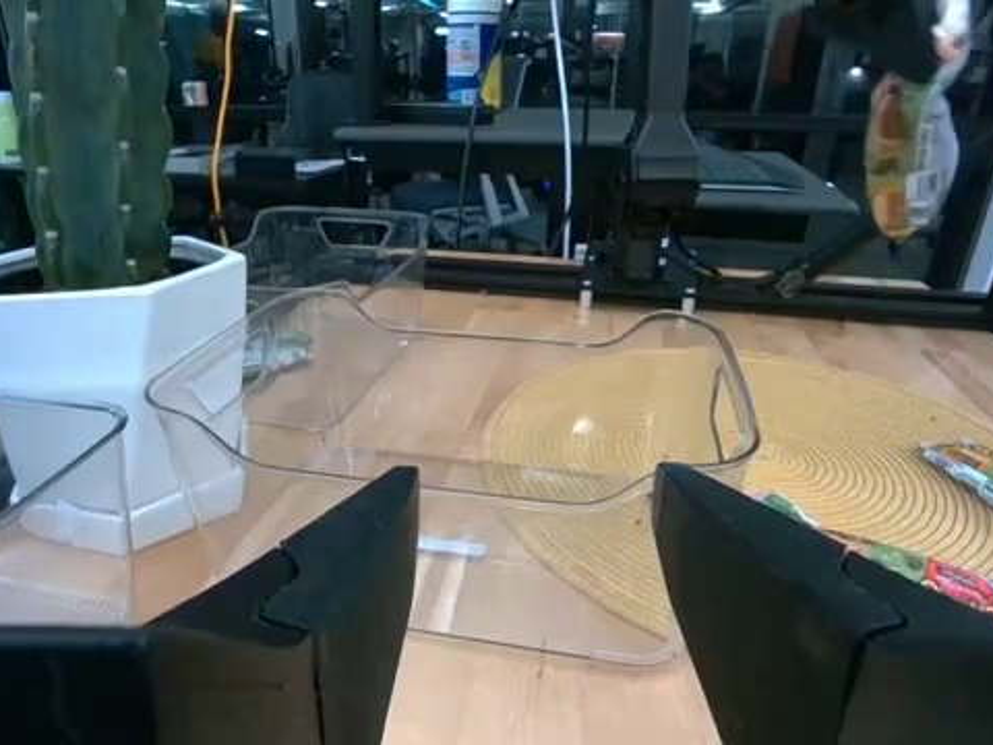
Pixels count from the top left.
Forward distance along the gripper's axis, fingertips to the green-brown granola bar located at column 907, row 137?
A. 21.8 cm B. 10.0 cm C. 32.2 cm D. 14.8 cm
A.
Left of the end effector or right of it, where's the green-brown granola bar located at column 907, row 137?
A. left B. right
B.
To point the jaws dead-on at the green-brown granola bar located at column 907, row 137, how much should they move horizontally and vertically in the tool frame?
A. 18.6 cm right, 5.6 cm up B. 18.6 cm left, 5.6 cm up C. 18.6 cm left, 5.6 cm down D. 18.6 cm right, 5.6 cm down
A.
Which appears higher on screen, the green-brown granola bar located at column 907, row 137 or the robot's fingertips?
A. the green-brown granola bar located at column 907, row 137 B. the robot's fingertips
A.
